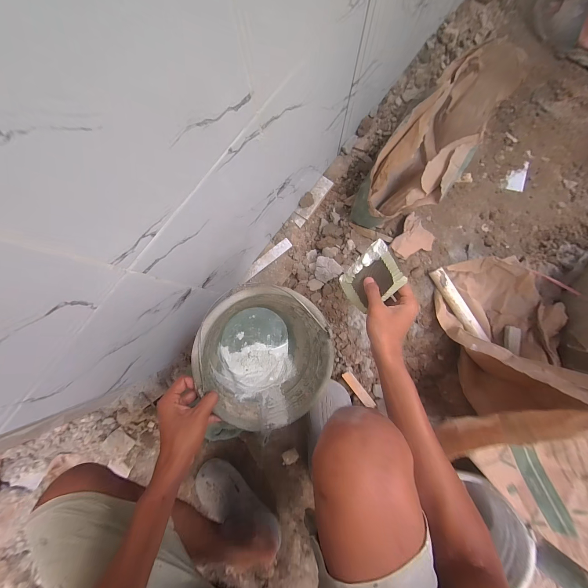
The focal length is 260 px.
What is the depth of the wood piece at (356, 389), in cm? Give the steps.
Endpoints: (344, 372), (373, 408)
Real size ≈ 11.6 cm
Apparent size = sqrt((373 - 344)^2 + (408 - 372)^2) = 46 px
Depth = focal length * real size / apparent size = 260 * 11.6 / 46 = 65.6 cm
